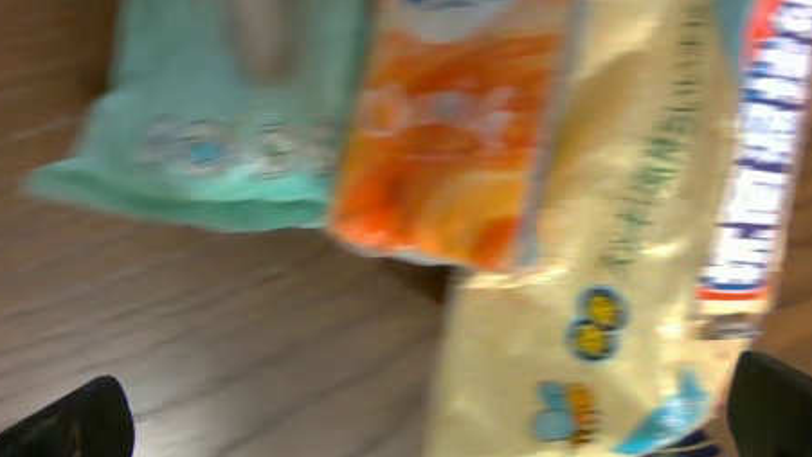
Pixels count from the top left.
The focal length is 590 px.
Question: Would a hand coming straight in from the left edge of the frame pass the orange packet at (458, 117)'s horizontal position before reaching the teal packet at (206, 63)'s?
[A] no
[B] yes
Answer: A

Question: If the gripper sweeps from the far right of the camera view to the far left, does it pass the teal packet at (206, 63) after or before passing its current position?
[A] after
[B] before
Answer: A

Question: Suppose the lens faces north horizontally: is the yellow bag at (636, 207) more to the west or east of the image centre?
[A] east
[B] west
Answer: A

